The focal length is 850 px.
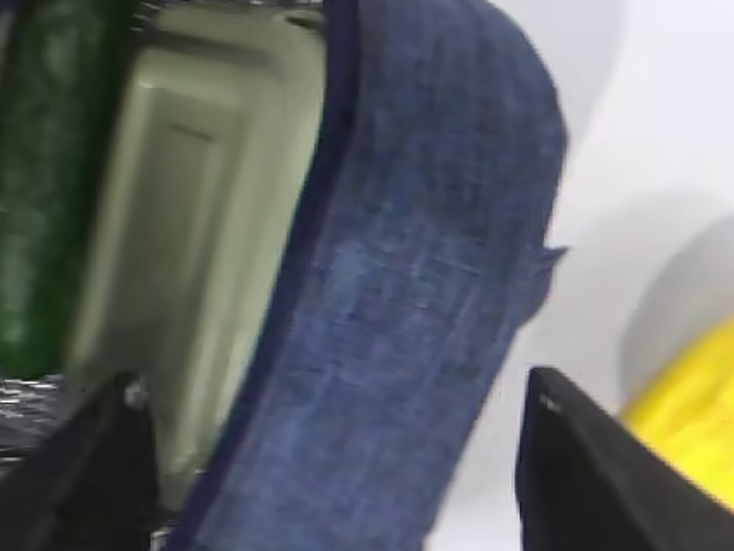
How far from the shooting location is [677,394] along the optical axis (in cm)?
22.4

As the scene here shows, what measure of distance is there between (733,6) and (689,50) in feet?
0.053

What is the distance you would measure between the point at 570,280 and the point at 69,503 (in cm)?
21.4

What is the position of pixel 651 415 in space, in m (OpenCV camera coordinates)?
(0.074, 0.036, 0.227)

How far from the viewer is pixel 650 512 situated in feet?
0.275

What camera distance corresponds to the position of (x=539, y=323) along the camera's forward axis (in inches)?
11.24

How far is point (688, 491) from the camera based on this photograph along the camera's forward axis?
0.088 meters

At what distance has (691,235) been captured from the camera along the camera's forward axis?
25.6cm

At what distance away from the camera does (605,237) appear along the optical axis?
27.1 cm

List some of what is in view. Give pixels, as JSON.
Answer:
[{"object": "cucumber", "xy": [49, 161]}, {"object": "lunch box", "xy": [204, 213]}]

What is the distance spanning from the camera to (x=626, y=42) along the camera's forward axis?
0.869ft

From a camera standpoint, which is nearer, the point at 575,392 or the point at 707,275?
the point at 575,392

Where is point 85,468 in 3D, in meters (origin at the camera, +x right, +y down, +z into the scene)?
(-0.030, 0.021, 0.090)

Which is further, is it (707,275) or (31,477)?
(707,275)

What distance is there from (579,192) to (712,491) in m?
0.104

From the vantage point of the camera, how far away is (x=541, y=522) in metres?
0.108

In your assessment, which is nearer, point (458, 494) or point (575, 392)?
point (575, 392)
